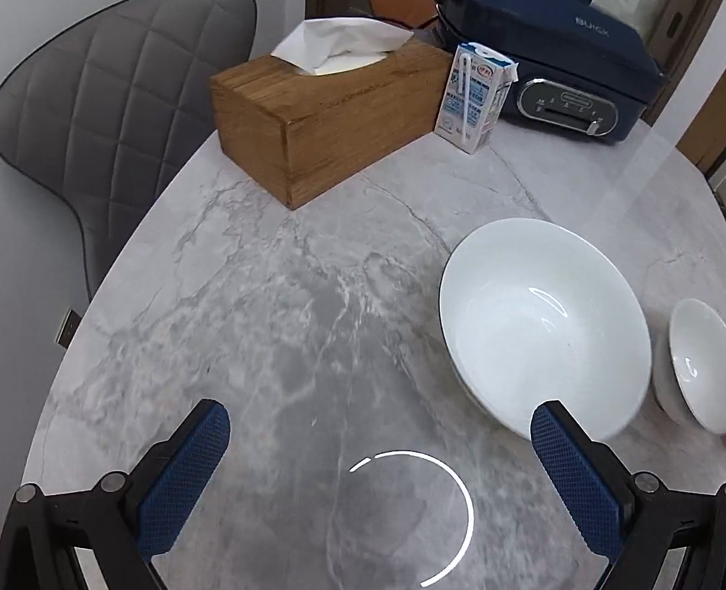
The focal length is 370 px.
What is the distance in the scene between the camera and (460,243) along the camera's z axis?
0.725 ft

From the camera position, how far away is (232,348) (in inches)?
9.36

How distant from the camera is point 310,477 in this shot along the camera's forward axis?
200 millimetres

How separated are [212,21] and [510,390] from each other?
0.654m

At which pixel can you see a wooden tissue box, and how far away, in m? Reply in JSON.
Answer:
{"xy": [326, 116], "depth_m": 0.247}

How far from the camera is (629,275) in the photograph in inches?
11.88

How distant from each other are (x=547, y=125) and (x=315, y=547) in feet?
1.764

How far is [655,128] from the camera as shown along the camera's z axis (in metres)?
1.159

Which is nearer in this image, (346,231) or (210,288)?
(210,288)

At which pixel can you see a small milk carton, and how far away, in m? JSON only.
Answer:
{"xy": [475, 95], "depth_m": 0.308}

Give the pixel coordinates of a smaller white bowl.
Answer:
(703, 367)

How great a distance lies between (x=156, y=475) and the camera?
0.224ft

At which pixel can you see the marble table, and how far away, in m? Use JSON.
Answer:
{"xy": [285, 288], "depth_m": 0.264}

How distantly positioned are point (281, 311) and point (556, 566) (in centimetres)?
26.7

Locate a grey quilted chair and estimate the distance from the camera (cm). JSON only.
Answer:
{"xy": [113, 110], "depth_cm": 41.7}

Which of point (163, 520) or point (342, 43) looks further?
point (342, 43)

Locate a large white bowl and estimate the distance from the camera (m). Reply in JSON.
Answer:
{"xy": [543, 329], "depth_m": 0.262}

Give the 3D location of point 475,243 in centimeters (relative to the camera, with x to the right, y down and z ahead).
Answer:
(7.1, -3.3, 22.5)

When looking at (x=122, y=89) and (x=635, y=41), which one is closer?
(x=635, y=41)

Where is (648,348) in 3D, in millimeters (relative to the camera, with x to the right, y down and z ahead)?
(194, 36, 193)

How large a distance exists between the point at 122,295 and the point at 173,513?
0.776 feet

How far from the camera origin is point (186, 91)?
1.609 ft

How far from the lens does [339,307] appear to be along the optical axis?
0.259 metres
